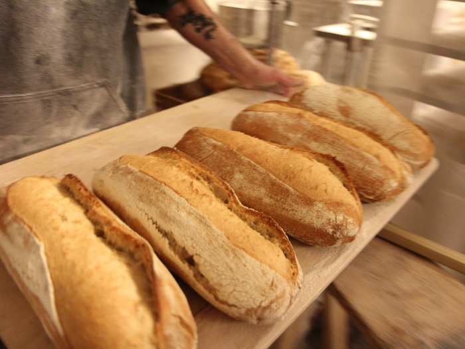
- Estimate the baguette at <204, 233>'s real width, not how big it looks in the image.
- ~4.4 inches
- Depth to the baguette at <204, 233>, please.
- ~27.9 inches
